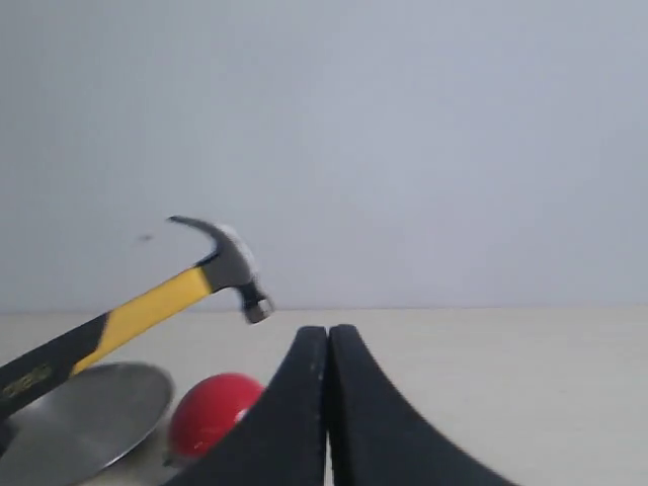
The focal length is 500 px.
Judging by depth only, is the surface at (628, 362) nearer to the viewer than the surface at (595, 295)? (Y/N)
Y.
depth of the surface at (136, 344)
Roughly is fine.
About 0.70 m.
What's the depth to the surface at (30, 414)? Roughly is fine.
About 0.53 m.
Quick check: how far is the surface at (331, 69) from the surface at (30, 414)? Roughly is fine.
About 0.51 m.
